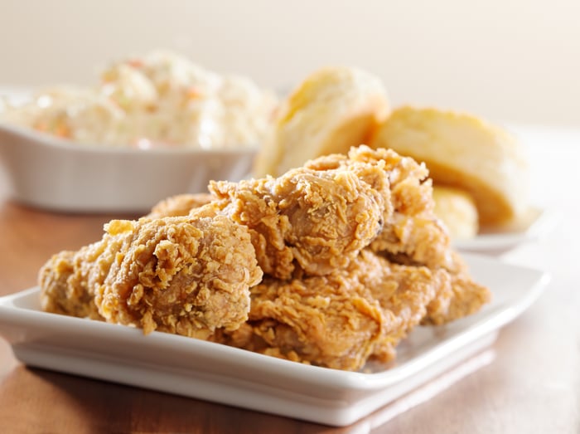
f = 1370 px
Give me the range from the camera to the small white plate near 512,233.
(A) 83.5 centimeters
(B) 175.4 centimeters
A
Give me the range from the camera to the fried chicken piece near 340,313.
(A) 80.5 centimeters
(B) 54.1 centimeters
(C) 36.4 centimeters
B
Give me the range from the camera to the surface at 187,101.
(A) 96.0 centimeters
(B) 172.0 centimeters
A
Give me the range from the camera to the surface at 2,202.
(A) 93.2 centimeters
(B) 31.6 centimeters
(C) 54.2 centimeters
A
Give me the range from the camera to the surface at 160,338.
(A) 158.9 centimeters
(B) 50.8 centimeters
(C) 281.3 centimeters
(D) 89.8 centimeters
B
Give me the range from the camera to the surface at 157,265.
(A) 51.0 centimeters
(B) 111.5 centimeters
A
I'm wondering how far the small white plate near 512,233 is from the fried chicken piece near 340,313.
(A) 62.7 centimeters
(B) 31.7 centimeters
B
